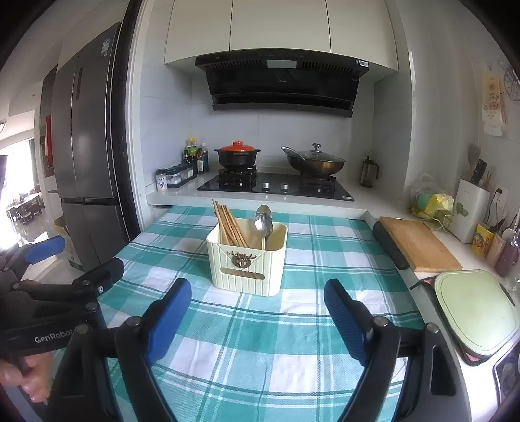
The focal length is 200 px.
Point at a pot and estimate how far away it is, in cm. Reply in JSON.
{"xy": [317, 163], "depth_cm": 89.0}
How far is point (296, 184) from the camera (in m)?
1.05
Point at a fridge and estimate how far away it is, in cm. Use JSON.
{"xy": [93, 182], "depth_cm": 85.3}
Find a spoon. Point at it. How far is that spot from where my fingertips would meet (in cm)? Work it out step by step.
Where the fingertips would meet: at (258, 279), depth ~ 12.9 cm
Spoon: at (262, 217), depth ~ 46.5 cm
Ahead = object depth - fingertip depth = 46.5 - 12.9 = 33.6 cm
Right of the fingertips ~ 1.3 cm
Down from the fingertips ~ -5.3 cm
Straight-line distance = sqrt(ahead**2 + right**2 + down**2) = sqrt(33.6**2 + 1.3**2 + (-5.3)**2) = 34.0 cm
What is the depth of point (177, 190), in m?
0.96
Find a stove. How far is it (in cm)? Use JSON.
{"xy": [230, 180], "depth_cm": 103.9}
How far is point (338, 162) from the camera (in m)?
0.90
